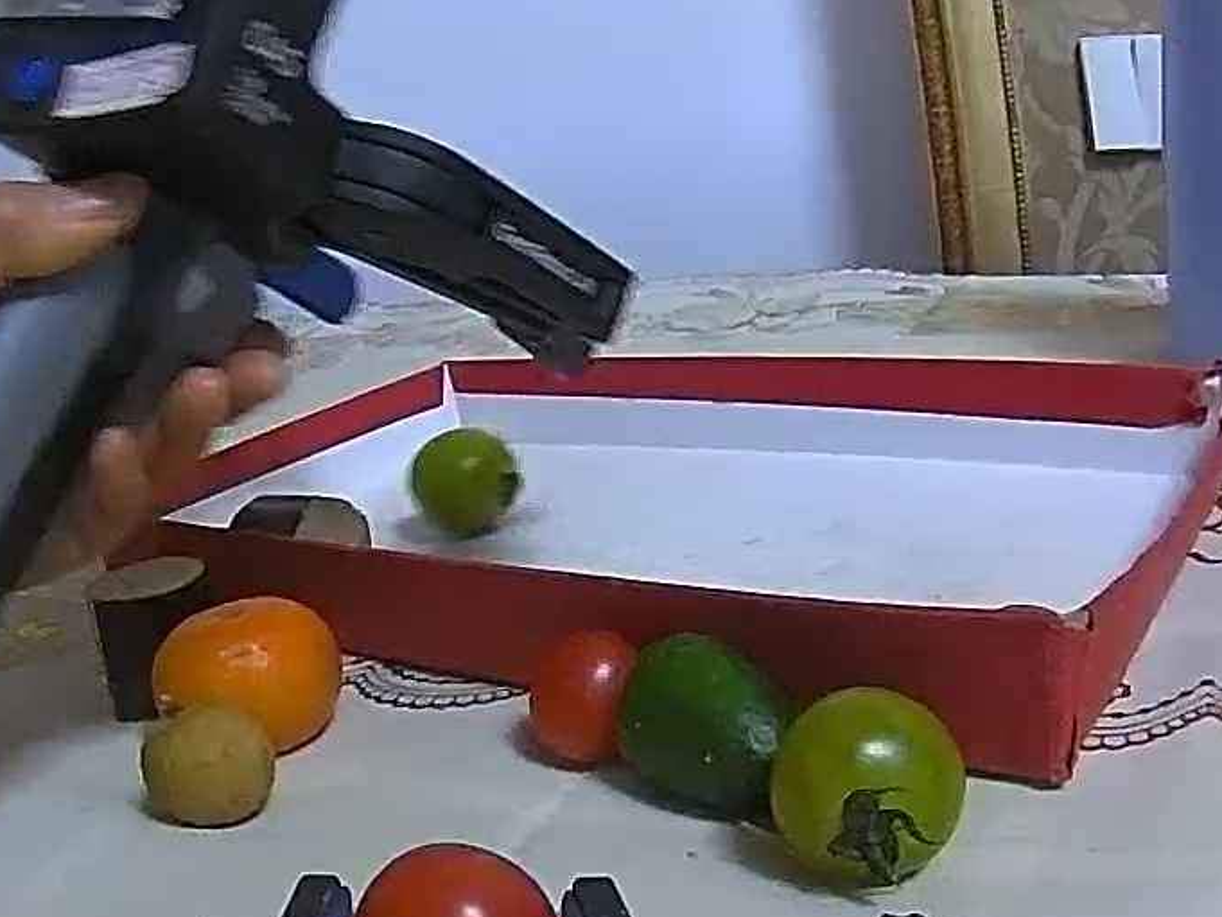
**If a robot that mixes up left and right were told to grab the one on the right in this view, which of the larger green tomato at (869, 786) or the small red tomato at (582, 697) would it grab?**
the small red tomato

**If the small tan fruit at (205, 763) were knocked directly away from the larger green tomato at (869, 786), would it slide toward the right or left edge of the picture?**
left

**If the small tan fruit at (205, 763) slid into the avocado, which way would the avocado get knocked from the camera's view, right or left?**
right

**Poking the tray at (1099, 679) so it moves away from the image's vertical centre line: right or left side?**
left

